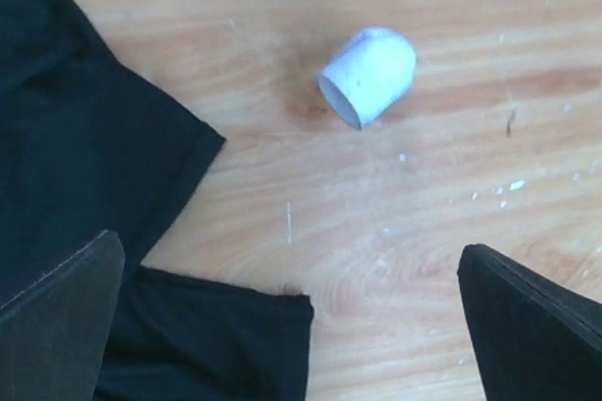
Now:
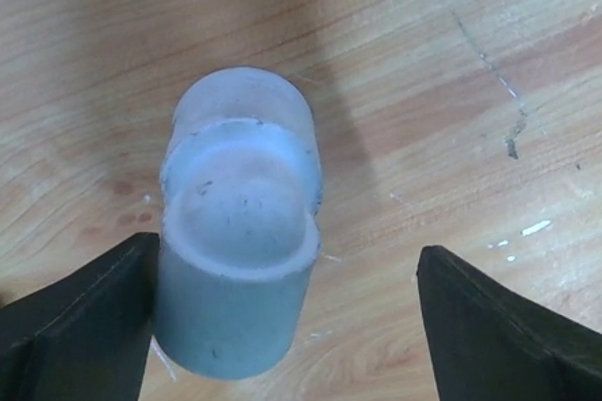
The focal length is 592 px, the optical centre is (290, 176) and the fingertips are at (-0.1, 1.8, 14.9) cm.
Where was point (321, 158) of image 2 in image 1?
[416, 102]
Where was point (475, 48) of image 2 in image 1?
[496, 69]
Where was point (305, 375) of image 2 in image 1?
[371, 266]
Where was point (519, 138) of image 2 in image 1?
[512, 124]
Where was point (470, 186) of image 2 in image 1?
[487, 145]
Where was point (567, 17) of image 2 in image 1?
[537, 66]
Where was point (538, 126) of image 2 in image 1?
[520, 120]
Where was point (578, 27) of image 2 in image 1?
[541, 73]
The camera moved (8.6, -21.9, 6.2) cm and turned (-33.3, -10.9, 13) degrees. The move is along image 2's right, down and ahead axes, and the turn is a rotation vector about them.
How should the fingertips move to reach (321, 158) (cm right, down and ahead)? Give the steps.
Match in image 1: (416, 102)
Lens distortion: small
Without the rotation = (416, 102) rotated by (33.3, 10.9, -13) degrees = (529, -410)
Shift in y = -410 - 158 = -568 px
Pixels from centre = -410 - 176 = -586 px
Depth = (focal length × move down - pixels from centre × move ahead) / shift = (592 × (-21.9) - (-586) × 6.2) / (-568) = (-12964.8 - (-3633.2)) / (-568) = -9331.6 / (-568) = 16.4 cm
Right of the camera = (x - centre x) × depth / focal length = (321 - 290) × 16.4 / 592 = 0.9 cm
Down from the camera = (y - centre y) × depth / focal length = (158 - 176) × 16.4 / 592 = -0.5 cm
From the fingertips = (right, down, depth) - fingertips = (0.9, -0.5, 16.4) - (-0.1, 1.8, 14.9) = (1.0, -2.3, 1.5) cm
Would closing now pinch that exact spot? no
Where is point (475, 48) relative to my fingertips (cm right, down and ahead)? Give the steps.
Match in image 1: (496, 69)
Lens distortion: small
Without the rotation = (496, 69) rotated by (33.3, 10.9, -13) degrees = (658, -528)
Shift in y = -528 - 48 = -576 px
Pixels from centre = -528 - 176 = -704 px
Depth = (focal length × move down - pixels from centre × move ahead) / shift = (592 × (-21.9) - (-704) × 6.2) / (-576) = (-12964.8 - (-4364.8)) / (-576) = -8600 / (-576) = 14.9 cm
Right of the camera = (x - centre x) × depth / focal length = (475 - 290) × 14.9 / 592 = 4.7 cm
Down from the camera = (y - centre y) × depth / focal length = (48 - 176) × 14.9 / 592 = -3.2 cm
From the fingertips = (right, down, depth) - fingertips = (4.7, -3.2, 14.9) - (-0.1, 1.8, 14.9) = (4.8, -5.0, 0.0) cm
Would closing now pinch that exact spot? no
